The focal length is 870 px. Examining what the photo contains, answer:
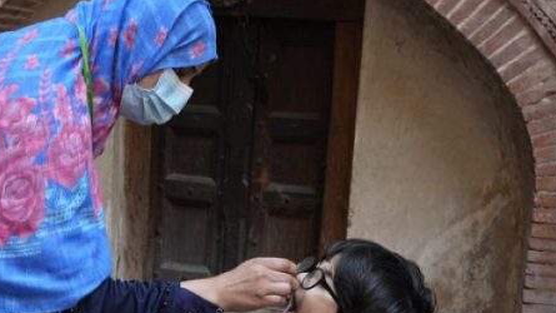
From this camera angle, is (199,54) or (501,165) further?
(501,165)

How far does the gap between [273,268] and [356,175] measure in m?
2.64

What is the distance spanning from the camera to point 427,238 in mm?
4535

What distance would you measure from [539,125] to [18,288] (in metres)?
2.66

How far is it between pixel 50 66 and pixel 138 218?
3.35 m

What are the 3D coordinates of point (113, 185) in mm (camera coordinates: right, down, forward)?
(-953, 170, 4986)

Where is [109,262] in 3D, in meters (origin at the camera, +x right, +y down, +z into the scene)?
(-0.37, 0.23, 1.88)

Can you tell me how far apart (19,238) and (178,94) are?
513 mm

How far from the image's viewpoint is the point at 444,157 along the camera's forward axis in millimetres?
4482

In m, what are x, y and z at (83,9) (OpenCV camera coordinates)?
(-0.44, -0.33, 1.97)

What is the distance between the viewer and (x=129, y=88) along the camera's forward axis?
197cm

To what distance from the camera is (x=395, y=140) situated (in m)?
4.53

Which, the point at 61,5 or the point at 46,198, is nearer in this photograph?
the point at 46,198

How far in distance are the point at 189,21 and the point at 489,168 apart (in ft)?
9.15

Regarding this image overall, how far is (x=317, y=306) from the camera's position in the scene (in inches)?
80.4

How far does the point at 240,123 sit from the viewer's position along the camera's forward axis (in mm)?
4896

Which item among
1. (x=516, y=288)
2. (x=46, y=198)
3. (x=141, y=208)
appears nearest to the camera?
(x=46, y=198)

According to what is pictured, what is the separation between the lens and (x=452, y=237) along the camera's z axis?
4496 millimetres

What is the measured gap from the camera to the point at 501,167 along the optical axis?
4.40 meters

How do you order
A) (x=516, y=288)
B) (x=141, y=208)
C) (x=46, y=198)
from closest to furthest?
1. (x=46, y=198)
2. (x=516, y=288)
3. (x=141, y=208)

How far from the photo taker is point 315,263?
6.94 feet

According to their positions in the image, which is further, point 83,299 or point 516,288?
point 516,288

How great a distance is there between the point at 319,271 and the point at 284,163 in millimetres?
2846
